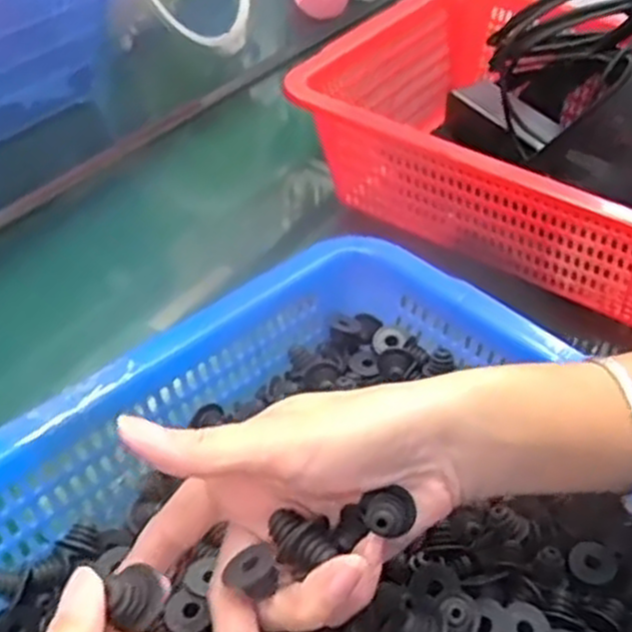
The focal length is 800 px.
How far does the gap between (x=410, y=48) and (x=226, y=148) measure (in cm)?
31.2

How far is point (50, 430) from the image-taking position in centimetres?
37.4

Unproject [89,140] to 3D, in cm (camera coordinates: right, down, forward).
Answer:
(-22.1, -17.3, 81.3)

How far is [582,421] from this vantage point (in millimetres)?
312

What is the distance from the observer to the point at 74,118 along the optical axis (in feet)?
2.602

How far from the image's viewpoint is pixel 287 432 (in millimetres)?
282

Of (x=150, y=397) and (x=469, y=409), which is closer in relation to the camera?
(x=469, y=409)

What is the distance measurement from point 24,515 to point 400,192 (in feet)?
1.202

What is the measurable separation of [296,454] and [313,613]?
5.3cm

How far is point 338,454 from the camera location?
11.05 inches

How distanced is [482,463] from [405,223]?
369 millimetres

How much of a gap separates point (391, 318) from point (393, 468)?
191mm

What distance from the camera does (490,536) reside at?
36.7 centimetres

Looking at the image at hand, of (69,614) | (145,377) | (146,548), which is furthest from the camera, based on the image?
(145,377)

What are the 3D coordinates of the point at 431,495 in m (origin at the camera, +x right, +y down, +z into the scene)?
(0.043, 0.067, 0.299)

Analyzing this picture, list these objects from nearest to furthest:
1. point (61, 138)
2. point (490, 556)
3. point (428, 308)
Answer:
point (490, 556)
point (428, 308)
point (61, 138)

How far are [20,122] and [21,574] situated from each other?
0.476m

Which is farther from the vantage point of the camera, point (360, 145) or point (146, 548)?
point (360, 145)

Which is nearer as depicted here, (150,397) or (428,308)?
(150,397)

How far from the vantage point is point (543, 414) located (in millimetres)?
309

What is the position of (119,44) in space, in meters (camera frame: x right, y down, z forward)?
(-0.209, -0.291, 0.877)

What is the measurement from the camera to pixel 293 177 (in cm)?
124.5

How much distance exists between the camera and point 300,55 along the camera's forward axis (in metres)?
1.017
